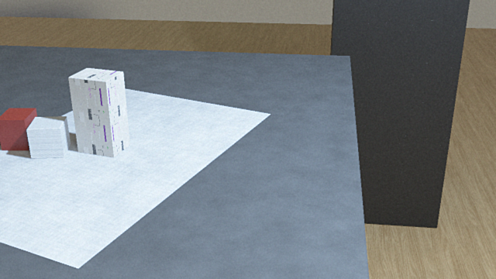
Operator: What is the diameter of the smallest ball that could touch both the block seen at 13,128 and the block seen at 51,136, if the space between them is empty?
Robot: Approx. 1.1 cm
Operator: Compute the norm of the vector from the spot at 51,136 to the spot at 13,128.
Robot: Approx. 8.9 cm
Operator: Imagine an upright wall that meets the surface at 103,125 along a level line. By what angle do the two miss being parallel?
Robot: Approx. 0°
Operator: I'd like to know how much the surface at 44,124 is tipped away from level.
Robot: Approx. 0°
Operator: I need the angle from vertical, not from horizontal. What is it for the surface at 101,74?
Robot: Approx. 90°
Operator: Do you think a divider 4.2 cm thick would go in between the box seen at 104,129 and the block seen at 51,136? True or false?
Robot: False
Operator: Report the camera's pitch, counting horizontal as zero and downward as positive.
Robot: Approx. 24°
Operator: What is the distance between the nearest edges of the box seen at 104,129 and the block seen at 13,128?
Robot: Approx. 9.8 cm
